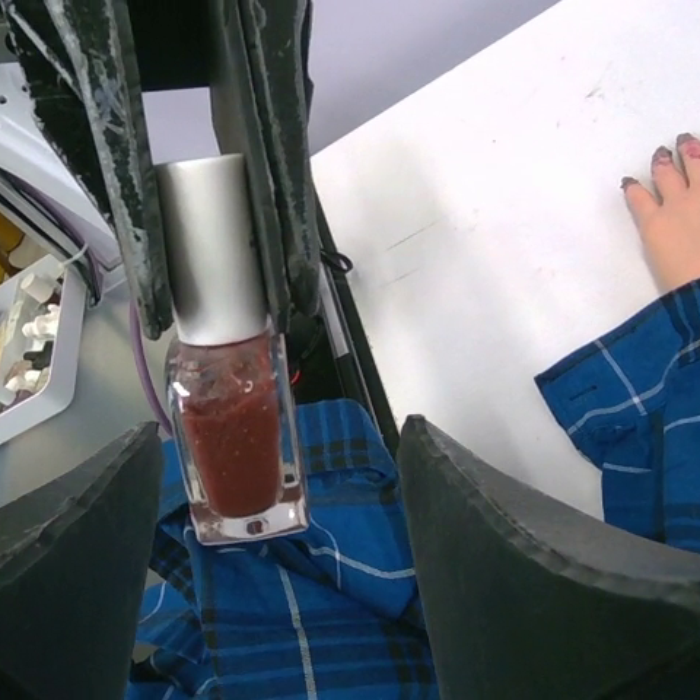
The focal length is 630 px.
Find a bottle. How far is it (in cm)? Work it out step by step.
Pixel: (229, 385)
Opposite edges: (194, 161), (252, 540)
Span in pixels = sqrt((252 - 194)^2 + (540 - 161)^2) = 383 px
True span: about 6.6 cm
Depth = focal length * true span / span in pixels = 630 * 6.6 / 383 = 10.9 cm
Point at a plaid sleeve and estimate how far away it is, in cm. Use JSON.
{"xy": [693, 401], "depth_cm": 30.9}
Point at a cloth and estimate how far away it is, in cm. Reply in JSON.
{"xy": [280, 619], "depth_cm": 27.8}
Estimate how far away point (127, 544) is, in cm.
11.3
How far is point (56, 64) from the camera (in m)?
0.133
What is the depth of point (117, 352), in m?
0.706
